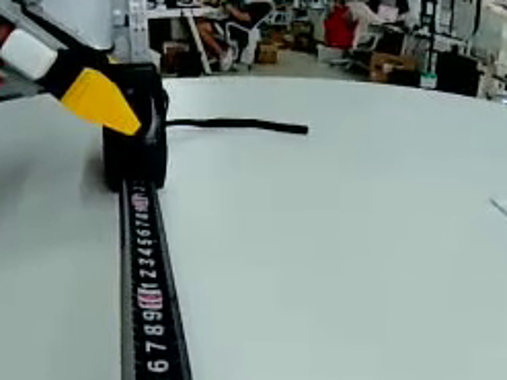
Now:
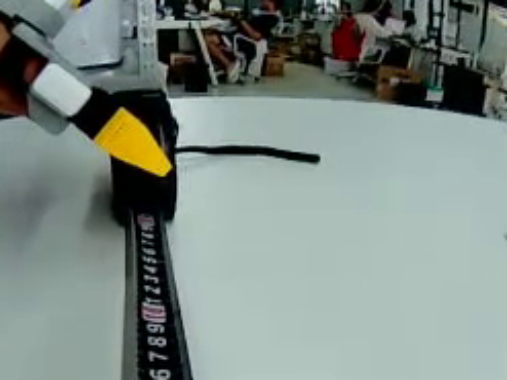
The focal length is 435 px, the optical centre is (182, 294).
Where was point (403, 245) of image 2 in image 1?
[393, 212]
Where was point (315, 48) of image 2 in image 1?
[308, 35]
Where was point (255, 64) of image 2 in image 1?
[248, 52]
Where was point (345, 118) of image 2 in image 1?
[336, 95]
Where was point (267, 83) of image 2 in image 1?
[260, 70]
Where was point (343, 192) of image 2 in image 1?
[335, 165]
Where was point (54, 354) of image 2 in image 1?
[44, 316]
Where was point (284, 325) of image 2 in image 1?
[274, 285]
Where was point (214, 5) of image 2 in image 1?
out of view
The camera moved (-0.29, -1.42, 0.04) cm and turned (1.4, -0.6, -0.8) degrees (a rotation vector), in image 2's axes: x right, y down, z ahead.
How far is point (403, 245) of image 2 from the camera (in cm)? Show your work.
Match in image 1: (393, 212)
Lens distortion: too large to triangulate
Depth ~ 27.3 cm
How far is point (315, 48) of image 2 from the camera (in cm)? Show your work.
Match in image 1: (308, 35)
Lens distortion: too large to triangulate
Depth ~ 477.8 cm
